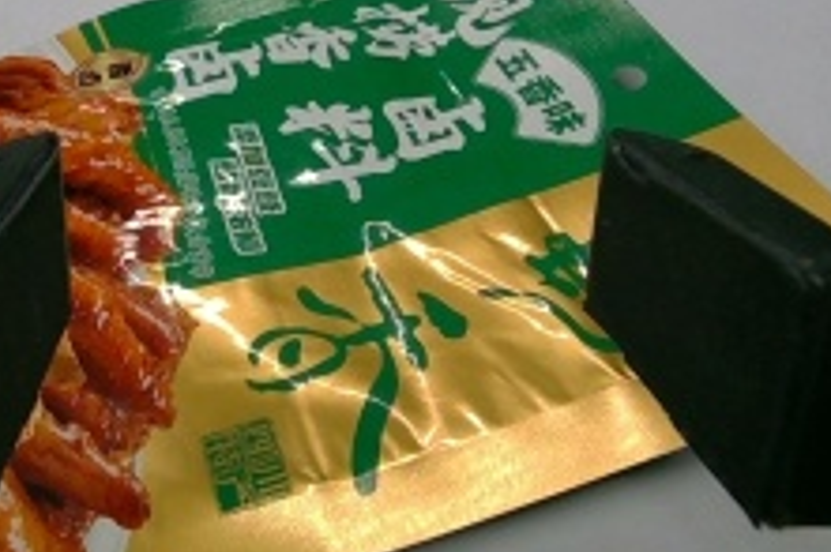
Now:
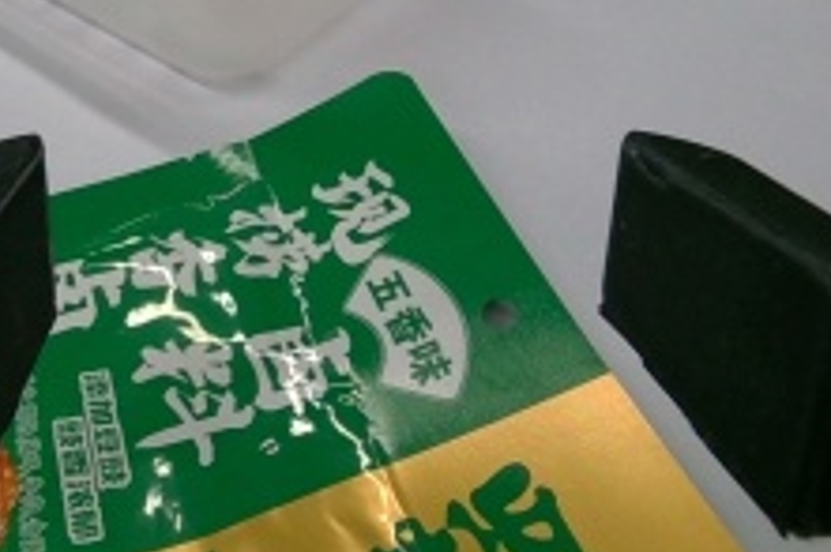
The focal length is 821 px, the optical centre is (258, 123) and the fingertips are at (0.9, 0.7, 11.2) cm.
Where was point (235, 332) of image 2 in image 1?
[371, 98]
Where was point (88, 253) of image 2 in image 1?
[222, 37]
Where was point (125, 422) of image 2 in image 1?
[276, 164]
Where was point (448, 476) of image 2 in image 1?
[591, 201]
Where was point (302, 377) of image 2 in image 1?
[440, 133]
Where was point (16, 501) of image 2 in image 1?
[181, 221]
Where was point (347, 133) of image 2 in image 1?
out of view
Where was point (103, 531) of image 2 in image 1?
[265, 246]
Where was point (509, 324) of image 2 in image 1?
[639, 85]
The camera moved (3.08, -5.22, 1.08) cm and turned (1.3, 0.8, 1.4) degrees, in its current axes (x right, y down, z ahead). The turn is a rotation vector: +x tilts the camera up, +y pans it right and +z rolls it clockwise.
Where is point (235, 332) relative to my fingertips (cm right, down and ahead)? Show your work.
Match in image 1: (371, 98)
Lens distortion: small
Corrected for the turn = (371, 98) rotated by (-1.3, -0.8, -1.4) degrees = (359, 114)
Disparity in y = 114 - 332 = -218 px
Pixels from centre = 114 - 123 = -9 px
Depth = (focal length * move down - pixels from centre * move ahead) / disparity = (821 * (-5.22) - (-9) * 1.08) / (-218) = (-4285.62 - (-9.72)) / (-218) = -4275.9 / (-218) = 19.6 cm
Right of the camera = (x - centre x) * depth / focal length = (235 - 258) * 19.6 / 821 = -0.5 cm
Down from the camera = (y - centre y) * depth / focal length = (332 - 123) * 19.6 / 821 = 5.0 cm
From the fingertips = (right, down, depth) - fingertips = (-0.5, 5.0, 19.6) - (0.9, 0.7, 11.2) = (-1.4, 4.3, 8.4) cm
Between the fingers? no
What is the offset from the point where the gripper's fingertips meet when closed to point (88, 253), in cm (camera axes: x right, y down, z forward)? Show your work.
Match in image 1: (222, 37)
Lens distortion: small
Corrected for the turn = (222, 37) rotated by (-1.3, -0.8, -1.4) degrees = (209, 57)
Disparity in y = 57 - 253 = -196 px
Pixels from centre = 57 - 123 = -66 px
Depth = (focal length * move down - pixels from centre * move ahead) / disparity = (821 * (-5.22) - (-66) * 1.08) / (-196) = (-4285.62 - (-71.28)) / (-196) = -4214.34 / (-196) = 21.5 cm
Right of the camera = (x - centre x) * depth / focal length = (88 - 258) * 21.5 / 821 = -4.5 cm
Down from the camera = (y - centre y) * depth / focal length = (253 - 123) * 21.5 / 821 = 3.4 cm
From the fingertips = (right, down, depth) - fingertips = (-4.5, 3.4, 21.5) - (0.9, 0.7, 11.2) = (-5.4, 2.7, 10.3) cm
Between the fingers? no
